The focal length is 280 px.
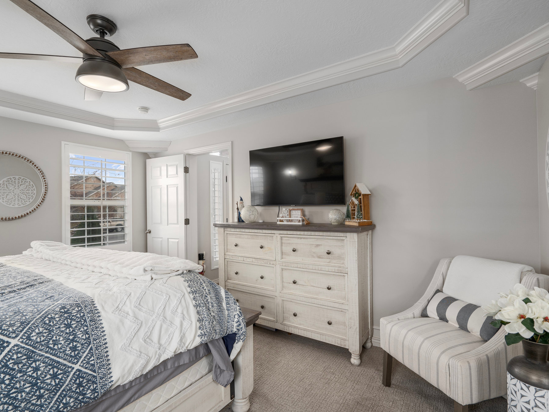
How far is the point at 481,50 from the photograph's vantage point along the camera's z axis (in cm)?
196

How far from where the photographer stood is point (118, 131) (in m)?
3.82

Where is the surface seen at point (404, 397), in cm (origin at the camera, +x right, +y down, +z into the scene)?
(86, 127, 187)

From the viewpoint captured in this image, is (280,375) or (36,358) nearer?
(36,358)

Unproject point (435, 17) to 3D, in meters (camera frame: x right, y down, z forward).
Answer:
(1.00, -1.17, 1.75)

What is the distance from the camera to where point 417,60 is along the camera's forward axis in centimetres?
209

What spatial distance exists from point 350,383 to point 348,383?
0.01m

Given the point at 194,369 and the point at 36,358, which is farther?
the point at 194,369

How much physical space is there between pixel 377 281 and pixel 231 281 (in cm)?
149

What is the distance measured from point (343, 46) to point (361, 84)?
0.45m

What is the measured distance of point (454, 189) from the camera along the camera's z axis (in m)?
2.34

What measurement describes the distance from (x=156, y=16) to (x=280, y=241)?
195 cm

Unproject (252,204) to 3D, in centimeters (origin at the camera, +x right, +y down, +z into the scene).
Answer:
(-27, -2, 339)

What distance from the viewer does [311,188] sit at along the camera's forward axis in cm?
289

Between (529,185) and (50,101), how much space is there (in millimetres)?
4611

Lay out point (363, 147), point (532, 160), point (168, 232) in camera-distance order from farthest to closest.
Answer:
1. point (168, 232)
2. point (363, 147)
3. point (532, 160)

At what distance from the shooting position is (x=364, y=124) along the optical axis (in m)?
2.73

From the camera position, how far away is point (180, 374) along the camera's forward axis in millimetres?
1433

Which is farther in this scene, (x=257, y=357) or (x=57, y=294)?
(x=257, y=357)

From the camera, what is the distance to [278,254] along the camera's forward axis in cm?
267

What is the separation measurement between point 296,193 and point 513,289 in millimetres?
1941

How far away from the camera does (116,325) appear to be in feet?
4.03

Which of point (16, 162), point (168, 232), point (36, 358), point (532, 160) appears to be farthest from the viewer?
point (168, 232)
